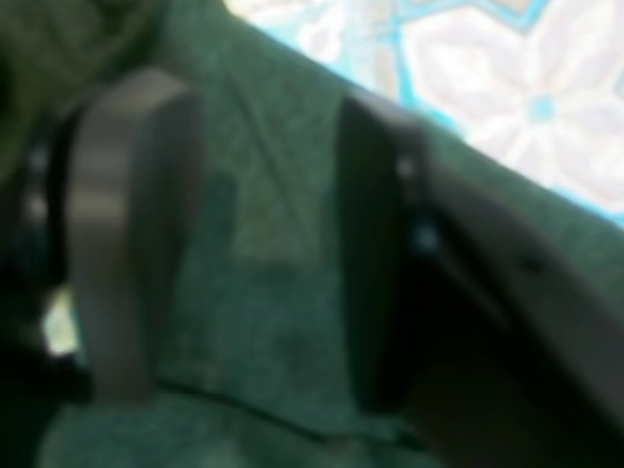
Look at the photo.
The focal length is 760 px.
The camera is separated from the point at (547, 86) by 20.8 centimetres.
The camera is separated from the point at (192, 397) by 18.4 centimetres.
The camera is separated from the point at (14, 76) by 16.8 centimetres.
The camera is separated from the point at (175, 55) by 17.5 centimetres.
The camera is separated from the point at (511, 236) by 8.5 centimetres.
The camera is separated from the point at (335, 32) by 20.2 centimetres.
